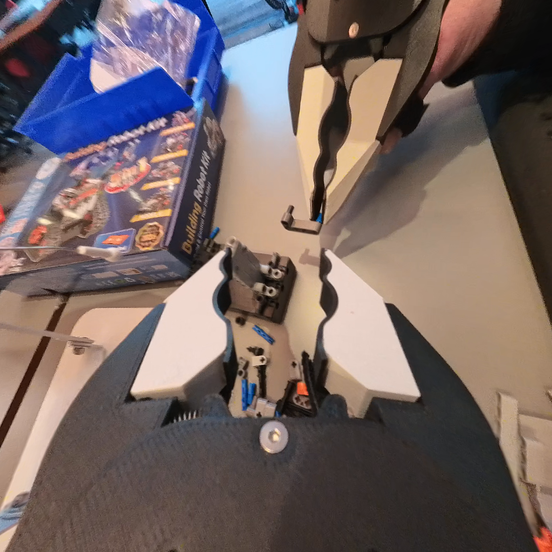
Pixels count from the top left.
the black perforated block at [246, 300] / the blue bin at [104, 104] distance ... 34.1 centimeters
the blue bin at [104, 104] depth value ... 31.1 centimeters
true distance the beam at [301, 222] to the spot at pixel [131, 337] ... 14.4 centimeters
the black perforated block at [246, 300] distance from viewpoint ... 20.7 centimeters
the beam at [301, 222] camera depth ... 18.6 centimeters
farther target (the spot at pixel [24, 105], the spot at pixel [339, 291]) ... the spot at pixel [24, 105]
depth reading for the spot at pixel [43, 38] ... 149.5 centimeters
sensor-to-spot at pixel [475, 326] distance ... 16.6 centimeters
